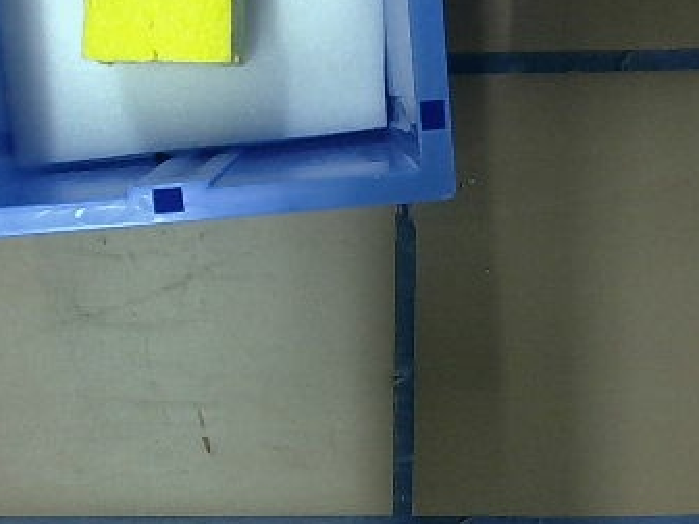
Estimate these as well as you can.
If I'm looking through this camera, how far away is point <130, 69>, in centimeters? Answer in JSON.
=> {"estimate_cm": 43.7}
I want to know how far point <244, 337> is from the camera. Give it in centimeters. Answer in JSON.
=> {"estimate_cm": 50.8}
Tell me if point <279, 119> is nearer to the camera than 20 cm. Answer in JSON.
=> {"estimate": false}
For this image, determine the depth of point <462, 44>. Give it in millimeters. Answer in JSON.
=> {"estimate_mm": 479}
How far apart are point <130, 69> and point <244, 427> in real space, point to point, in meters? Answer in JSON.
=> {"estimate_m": 0.200}
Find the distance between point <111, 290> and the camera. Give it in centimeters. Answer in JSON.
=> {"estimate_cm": 50.3}
